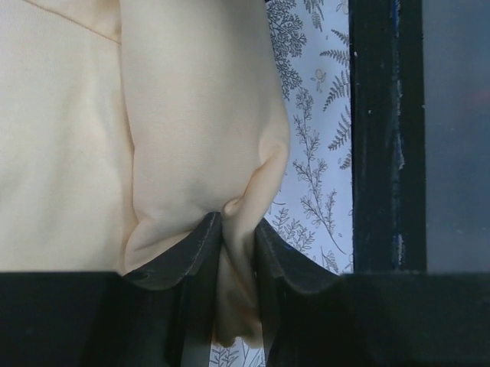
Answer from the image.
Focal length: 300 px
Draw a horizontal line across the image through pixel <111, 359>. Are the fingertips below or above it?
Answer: Above.
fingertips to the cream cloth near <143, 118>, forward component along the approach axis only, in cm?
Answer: 1.8 cm.
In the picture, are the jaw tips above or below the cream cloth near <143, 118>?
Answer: Below.
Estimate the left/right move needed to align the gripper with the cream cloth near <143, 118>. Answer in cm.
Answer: 3.8 cm left.
